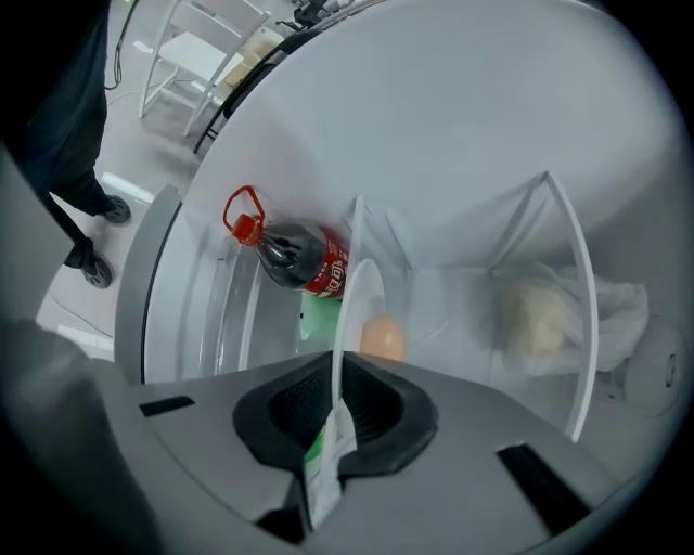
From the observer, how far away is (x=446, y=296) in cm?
35.1

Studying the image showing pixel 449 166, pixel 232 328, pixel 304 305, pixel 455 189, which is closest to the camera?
pixel 449 166

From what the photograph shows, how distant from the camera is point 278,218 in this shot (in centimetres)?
23.1

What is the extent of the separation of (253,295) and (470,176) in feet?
1.02

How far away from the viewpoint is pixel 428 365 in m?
0.33

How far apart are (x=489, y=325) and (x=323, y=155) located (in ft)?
1.43

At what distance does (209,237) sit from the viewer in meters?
0.27

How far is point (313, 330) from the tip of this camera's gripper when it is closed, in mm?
205

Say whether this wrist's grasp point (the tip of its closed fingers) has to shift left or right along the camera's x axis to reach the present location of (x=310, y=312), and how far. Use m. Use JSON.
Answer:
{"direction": "left", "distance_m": 0.061}

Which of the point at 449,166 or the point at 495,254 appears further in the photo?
the point at 495,254

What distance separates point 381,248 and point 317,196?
157 mm

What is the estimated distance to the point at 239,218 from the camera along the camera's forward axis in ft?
0.55

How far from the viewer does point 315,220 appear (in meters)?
0.23

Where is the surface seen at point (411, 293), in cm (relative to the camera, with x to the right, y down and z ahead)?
(16.1, 4.7, 38.9)

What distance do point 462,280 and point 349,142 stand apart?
37.3 cm

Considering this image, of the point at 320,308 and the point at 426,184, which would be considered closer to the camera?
the point at 426,184

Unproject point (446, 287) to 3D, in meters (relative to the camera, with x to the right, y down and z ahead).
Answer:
(0.237, 0.032, 0.355)

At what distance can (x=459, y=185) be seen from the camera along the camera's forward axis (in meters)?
0.14

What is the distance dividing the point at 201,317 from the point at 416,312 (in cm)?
47.7

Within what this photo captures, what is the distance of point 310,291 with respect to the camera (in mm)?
245

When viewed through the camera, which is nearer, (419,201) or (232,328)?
(419,201)

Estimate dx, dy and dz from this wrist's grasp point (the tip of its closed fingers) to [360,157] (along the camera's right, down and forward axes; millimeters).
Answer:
(20, -159, 24)

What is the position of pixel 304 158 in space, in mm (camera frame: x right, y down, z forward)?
(-41, -112, 137)

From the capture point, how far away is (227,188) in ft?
0.57

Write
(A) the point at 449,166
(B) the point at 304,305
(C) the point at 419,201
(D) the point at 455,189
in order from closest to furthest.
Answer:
(A) the point at 449,166 < (D) the point at 455,189 < (C) the point at 419,201 < (B) the point at 304,305

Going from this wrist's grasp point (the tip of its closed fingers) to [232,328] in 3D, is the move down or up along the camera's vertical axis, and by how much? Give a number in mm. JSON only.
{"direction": "down", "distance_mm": 36}

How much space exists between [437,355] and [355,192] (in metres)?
0.38
